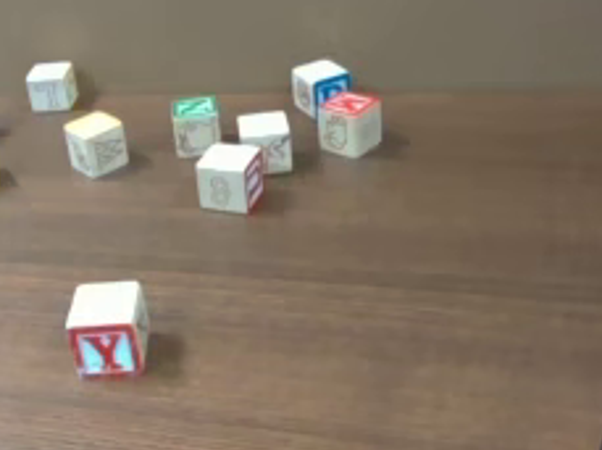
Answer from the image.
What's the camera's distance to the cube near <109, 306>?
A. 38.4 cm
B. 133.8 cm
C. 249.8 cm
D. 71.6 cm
A.

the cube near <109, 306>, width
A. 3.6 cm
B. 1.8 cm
A.

